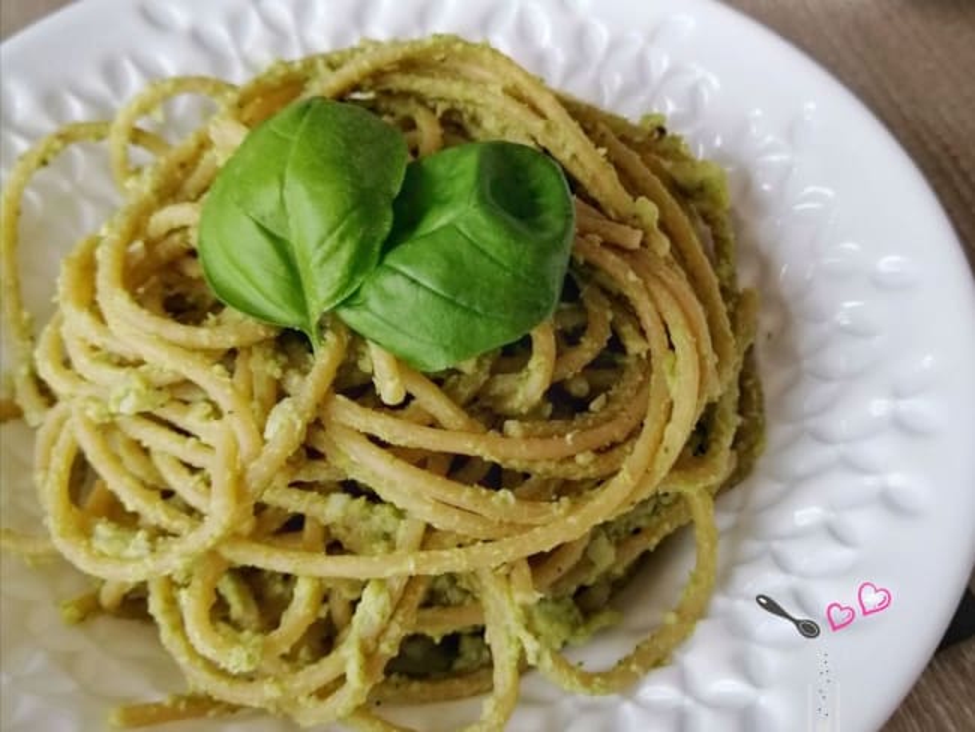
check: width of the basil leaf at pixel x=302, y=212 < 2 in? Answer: Yes
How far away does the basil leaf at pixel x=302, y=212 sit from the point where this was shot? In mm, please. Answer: 226 mm
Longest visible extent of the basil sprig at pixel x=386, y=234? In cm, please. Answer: 4.8 cm
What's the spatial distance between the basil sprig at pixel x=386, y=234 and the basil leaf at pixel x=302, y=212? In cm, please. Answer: 1.1 cm
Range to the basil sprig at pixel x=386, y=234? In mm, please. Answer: 227 mm
